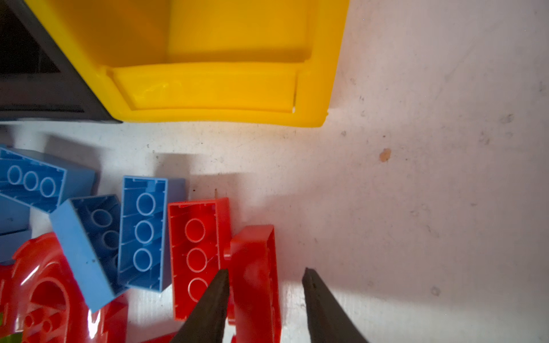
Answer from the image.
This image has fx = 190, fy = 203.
Operator: What depth does the camera see the yellow bin @ (x=208, y=89) at? In millimeters, please. No need to be exact. Write numbers in words.
Robot: ninety-four millimetres
Operator: In terms of distance from the camera, does the blue bricks @ (x=142, y=226) exceed the spot at (x=264, y=275)?
Robot: yes
Operator: What's the distance to the spot at (x=250, y=125) from the camera position? In millimeters, please. No need to be exact. Write numbers in words.
Robot: one hundred thirty-one millimetres
Operator: is the camera less than 80 millimetres away from the spot at (x=379, y=185)
Robot: no
Operator: What's the distance to the spot at (x=396, y=195) from the camera position? In millimeters, please. No need to be exact. Write numbers in words.
Robot: one hundred fourteen millimetres
Operator: Guess how far the spot at (x=374, y=77) is from the lens. In millimeters, please. No need to be exact. Write numbers in words.
Robot: one hundred seventeen millimetres
